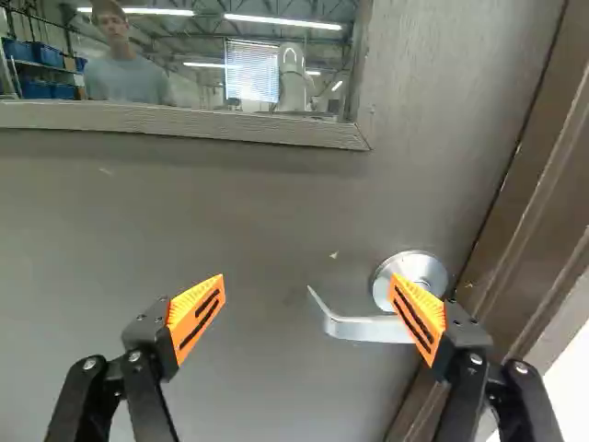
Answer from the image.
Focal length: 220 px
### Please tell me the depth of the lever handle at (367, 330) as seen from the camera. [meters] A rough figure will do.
about 0.19 meters

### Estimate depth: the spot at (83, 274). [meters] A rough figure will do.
about 0.23 meters

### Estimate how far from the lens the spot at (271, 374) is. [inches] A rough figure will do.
about 12 inches

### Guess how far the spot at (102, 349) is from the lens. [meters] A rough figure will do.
about 0.27 meters

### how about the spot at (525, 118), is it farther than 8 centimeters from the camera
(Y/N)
Y

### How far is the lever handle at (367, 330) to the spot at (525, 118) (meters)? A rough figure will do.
about 0.23 meters

